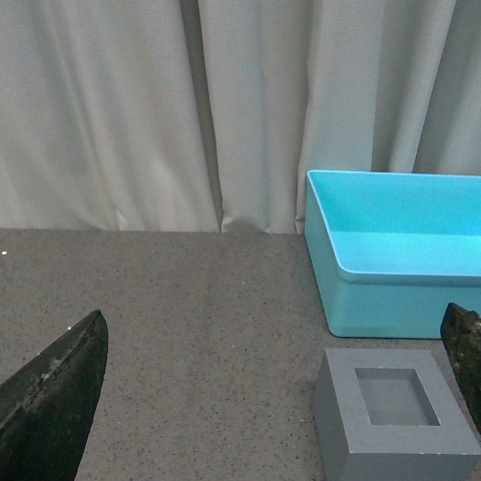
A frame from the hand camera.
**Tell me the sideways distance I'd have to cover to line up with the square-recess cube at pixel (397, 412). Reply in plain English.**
Roughly 4.6 in to the right for the square-recess cube at pixel (397, 412).

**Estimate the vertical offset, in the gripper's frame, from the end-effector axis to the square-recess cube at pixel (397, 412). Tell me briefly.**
It's 7.8 in down in the gripper's frame.

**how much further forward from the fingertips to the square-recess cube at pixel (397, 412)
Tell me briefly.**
4.8 in forward.

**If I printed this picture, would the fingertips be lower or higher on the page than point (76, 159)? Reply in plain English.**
In the picture, the fingertips appear lower than point (76, 159).

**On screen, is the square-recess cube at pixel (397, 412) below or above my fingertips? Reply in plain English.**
In the image, the square-recess cube at pixel (397, 412) is below the fingertips.

